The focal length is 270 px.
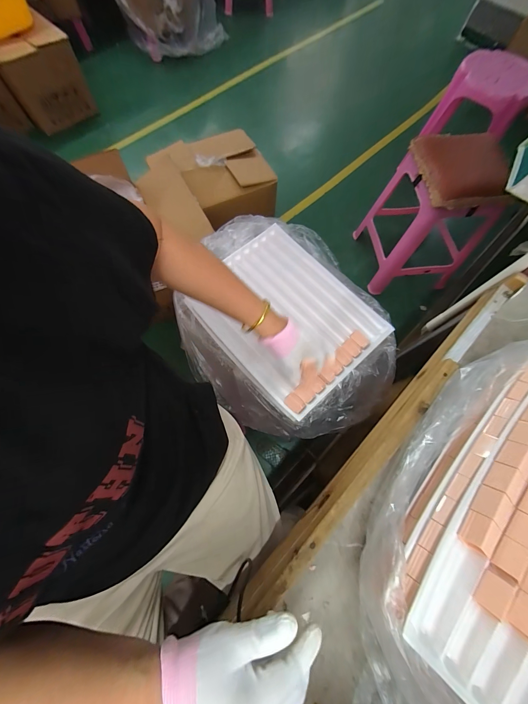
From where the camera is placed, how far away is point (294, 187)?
5.553 feet

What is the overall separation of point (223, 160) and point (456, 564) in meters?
1.267

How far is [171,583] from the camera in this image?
1.918ft

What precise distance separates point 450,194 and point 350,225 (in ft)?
1.779

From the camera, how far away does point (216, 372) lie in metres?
0.642

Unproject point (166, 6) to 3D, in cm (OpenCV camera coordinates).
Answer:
(-57.1, -202.0, 157.4)

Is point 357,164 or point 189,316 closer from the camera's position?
point 189,316

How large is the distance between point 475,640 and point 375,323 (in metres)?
0.497

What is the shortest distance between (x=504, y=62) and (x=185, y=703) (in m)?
2.028

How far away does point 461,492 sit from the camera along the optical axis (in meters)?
0.296

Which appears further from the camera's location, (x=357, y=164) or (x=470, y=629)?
(x=357, y=164)

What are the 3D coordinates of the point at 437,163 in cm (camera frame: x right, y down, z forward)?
(54.0, -58.6, 83.8)

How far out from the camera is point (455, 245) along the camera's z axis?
1.124 meters

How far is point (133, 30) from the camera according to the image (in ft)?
5.845

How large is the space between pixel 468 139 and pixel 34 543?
138.8 cm

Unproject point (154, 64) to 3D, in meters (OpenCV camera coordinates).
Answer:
(-0.757, -1.985, 1.858)

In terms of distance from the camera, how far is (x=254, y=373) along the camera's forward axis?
57.6cm

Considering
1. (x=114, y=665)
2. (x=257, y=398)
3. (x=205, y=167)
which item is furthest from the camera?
(x=205, y=167)

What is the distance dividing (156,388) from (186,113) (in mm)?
2023

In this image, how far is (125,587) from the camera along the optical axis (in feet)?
1.236

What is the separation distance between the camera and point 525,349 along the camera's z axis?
0.360 m

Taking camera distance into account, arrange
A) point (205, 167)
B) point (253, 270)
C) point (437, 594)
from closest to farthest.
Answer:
point (437, 594) < point (253, 270) < point (205, 167)

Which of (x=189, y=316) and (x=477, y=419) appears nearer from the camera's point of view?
(x=477, y=419)
